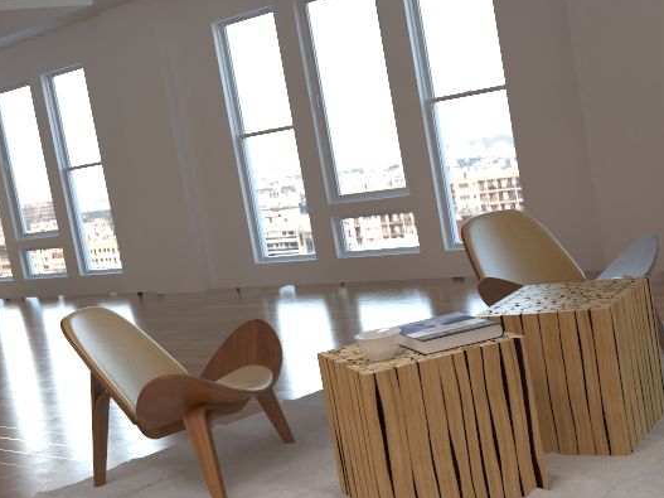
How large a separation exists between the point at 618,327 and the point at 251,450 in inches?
64.3

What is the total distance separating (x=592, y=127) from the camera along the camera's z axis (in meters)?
7.36

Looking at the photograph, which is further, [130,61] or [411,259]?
[130,61]

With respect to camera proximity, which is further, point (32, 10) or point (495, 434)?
point (32, 10)

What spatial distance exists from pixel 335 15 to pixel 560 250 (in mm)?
4011

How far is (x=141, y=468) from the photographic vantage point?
4.67 m

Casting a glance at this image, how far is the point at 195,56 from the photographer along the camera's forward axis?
32.3 ft

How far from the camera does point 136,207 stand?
1080 cm

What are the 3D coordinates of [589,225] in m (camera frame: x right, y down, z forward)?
(1.73, -0.16, 7.66)

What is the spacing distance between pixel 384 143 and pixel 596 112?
1.93m

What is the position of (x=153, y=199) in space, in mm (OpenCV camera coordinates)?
(-1681, -462, 10417)

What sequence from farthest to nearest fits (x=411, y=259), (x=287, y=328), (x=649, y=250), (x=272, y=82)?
1. (x=272, y=82)
2. (x=411, y=259)
3. (x=287, y=328)
4. (x=649, y=250)

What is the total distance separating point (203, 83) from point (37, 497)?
592 cm

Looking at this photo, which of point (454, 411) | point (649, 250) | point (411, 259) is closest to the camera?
point (454, 411)

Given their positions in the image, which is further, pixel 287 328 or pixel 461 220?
pixel 461 220

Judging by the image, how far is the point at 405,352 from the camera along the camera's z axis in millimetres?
3665

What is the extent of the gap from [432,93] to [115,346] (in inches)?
178

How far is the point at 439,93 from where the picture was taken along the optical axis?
27.5 feet

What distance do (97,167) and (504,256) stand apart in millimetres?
6714

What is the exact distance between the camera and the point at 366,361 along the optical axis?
363 cm

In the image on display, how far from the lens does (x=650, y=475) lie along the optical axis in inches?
143

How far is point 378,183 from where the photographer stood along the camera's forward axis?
8875mm

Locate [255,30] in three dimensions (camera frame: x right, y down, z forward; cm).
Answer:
(-65, -185, 947)
